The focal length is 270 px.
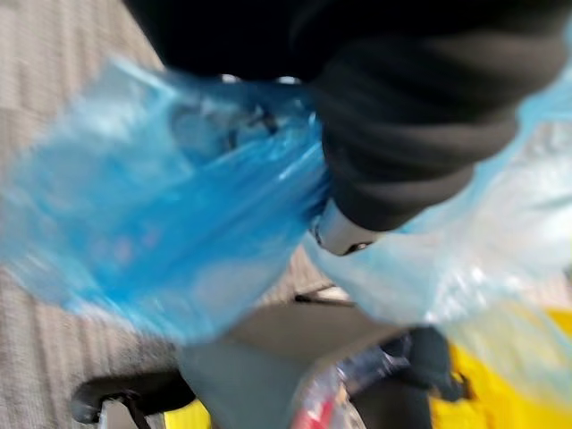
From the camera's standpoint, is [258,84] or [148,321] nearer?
[258,84]

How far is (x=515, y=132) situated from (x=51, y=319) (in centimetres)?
58.6

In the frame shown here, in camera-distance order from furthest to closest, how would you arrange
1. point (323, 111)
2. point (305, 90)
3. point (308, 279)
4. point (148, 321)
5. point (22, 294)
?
1. point (308, 279)
2. point (22, 294)
3. point (148, 321)
4. point (305, 90)
5. point (323, 111)

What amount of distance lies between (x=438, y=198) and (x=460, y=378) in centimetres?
40.6

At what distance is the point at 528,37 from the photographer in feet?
0.121

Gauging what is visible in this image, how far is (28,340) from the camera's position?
0.399 meters

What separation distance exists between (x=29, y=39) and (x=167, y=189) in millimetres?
615

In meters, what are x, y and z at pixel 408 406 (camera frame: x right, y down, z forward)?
(0.161, 0.259, 0.383)

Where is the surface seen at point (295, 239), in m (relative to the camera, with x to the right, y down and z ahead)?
(0.000, 0.008, 0.118)

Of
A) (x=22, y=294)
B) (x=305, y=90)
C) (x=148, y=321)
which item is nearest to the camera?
(x=305, y=90)

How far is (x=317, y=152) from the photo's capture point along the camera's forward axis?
3.65 inches

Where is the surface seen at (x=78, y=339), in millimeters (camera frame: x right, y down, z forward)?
(-351, 189, 436)

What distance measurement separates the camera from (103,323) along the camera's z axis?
45.8 cm

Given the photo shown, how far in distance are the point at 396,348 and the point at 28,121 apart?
2.264 feet

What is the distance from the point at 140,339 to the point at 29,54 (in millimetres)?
525

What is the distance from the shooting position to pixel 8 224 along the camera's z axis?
0.821ft

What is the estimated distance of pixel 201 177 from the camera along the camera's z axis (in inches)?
3.94

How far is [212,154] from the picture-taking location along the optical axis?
0.326 ft

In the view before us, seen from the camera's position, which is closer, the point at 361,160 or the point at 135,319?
the point at 361,160

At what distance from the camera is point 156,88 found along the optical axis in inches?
4.15

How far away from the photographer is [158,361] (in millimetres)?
498

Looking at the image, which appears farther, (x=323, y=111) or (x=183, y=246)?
(x=183, y=246)

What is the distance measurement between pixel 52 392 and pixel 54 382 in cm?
1.6
